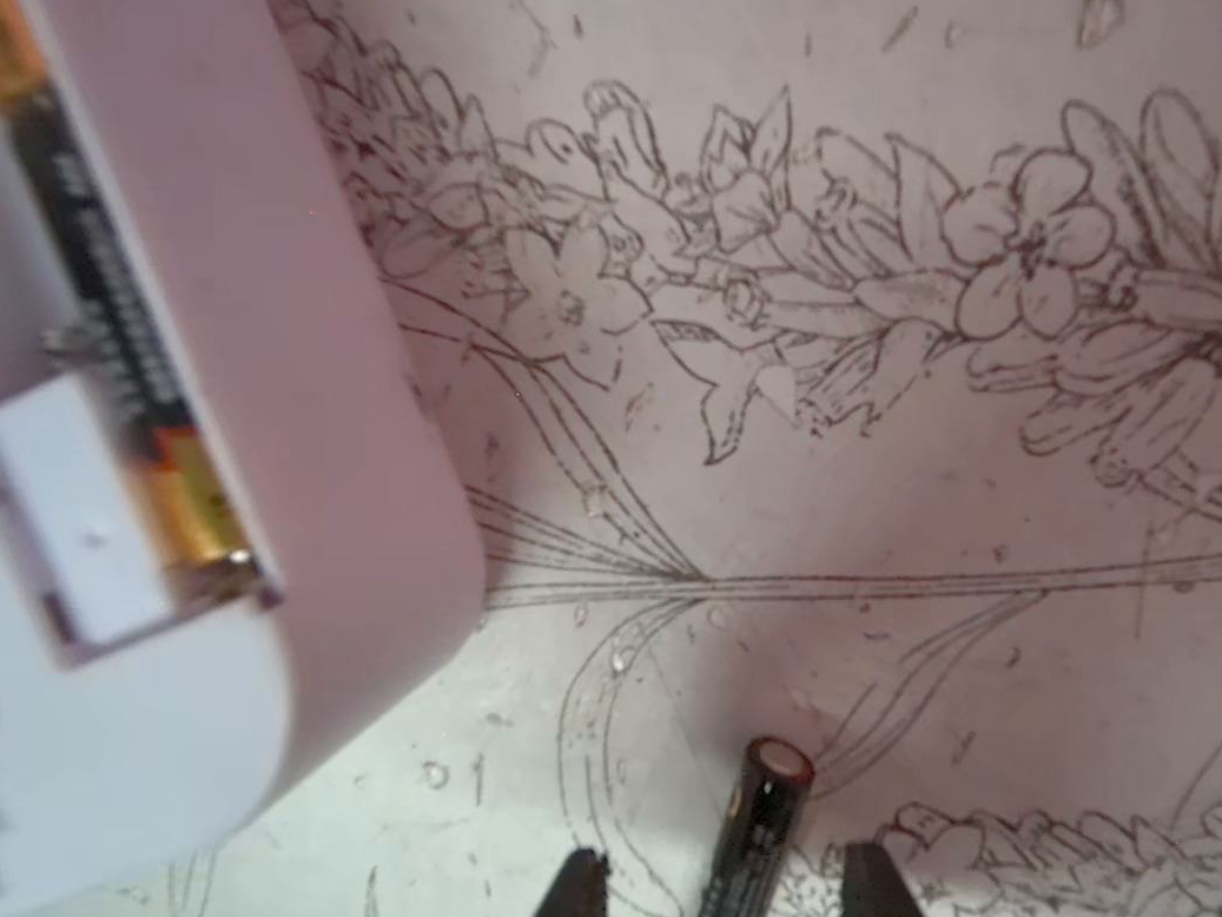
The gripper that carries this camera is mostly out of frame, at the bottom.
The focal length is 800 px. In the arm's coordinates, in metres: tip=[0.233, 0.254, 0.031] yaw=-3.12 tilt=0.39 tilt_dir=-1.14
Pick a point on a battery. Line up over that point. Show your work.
Battery: at (778, 769)
Where the gripper would land: (745, 817)
Gap right in the picture ≈ 0.004 m
Gap up in the picture ≈ 0.004 m
Picture right, in the arm's axes = (cos(yaw), sin(yaw)) = (cos(-3.12), sin(-3.12)) = (-1.000, -0.022)
Picture up, in the arm's axes = (-sin(yaw), cos(yaw)) = (0.022, -1.000)
Move = gap right · picture right + gap up · picture up = 0.004 · (-1.000, -0.022) + 0.004 · (0.022, -1.000) = (-0.004, -0.004) m
New position = tip + move = (0.233, 0.254) + (-0.004, -0.004) = (0.229, 0.250) m
Length of the move = √((-0.004)² + (-0.004)²) = 0.006 m
Lined up before moving (within 0.02 m)? 0.006 < 0.02, so yes
